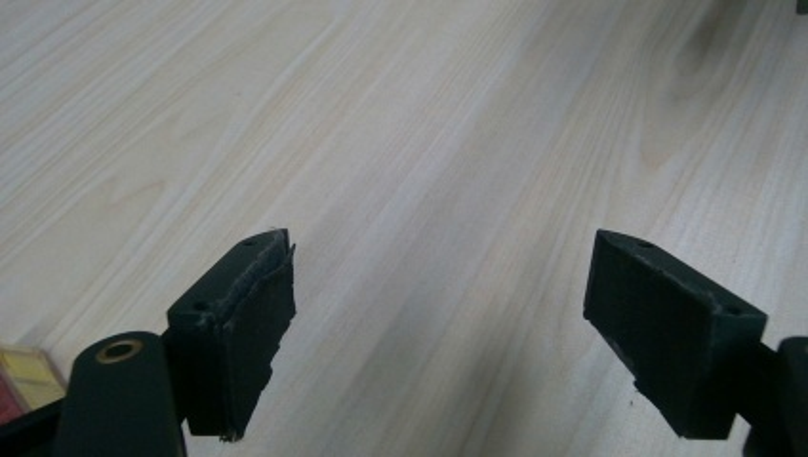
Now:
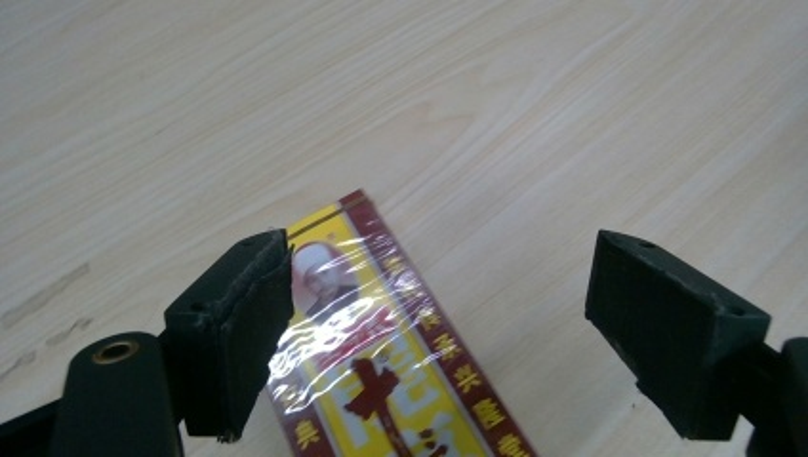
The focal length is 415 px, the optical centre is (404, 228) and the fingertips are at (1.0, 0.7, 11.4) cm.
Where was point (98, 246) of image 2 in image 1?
out of view
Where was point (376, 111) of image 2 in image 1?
[51, 205]
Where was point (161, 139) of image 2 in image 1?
out of view
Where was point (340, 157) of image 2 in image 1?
[5, 278]
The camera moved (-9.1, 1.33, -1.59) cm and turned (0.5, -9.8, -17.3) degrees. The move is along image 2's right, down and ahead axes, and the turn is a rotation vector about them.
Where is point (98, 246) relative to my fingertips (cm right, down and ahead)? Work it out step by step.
Same point in image 1: out of view, so can't triangulate
Depth by eye ≈ 19.2 cm
Right of the camera = (x − centre x) × depth ÷ focal length = (98 − 404) × 19.2 ÷ 415 = -14.2 cm
Down from the camera = (y − centre y) × depth ÷ focal length = (246 − 228) × 19.2 ÷ 415 = 0.8 cm
From the fingertips = (right, down, depth) − fingertips = (-14.2, 0.8, 19.2) − (1.0, 0.7, 11.4) = (-15.2, 0.1, 7.8) cm
Between the fingers? no
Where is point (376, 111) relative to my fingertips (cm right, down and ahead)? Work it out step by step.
Same point in image 1: (51, 205)
Lens distortion: small
With the camera's turn undone = (51, 205) rotated by (-0.5, 9.8, 17.3) degrees = (177, 129)
Shift in x = 177 − 376 = -199 px
Pixels from centre = 177 − 404 = -227 px
Depth = (focal length × move right − pixels from centre × move ahead) ÷ shift = (415 × (-9.1) − (-227) × (-1.59)) ÷ (-199) = (-3776.5 − 360.93) ÷ (-199) = -4137.43 ÷ (-199) = 20.8 cm
Right of the camera = (x − centre x) × depth ÷ focal length = (376 − 404) × 20.8 ÷ 415 = -1.4 cm
Down from the camera = (y − centre y) × depth ÷ focal length = (111 − 228) × 20.8 ÷ 415 = -5.9 cm
From the fingertips = (right, down, depth) − fingertips = (-1.4, -5.9, 20.8) − (1.0, 0.7, 11.4) = (-2.4, -6.6, 9.4) cm
Between the fingers? no
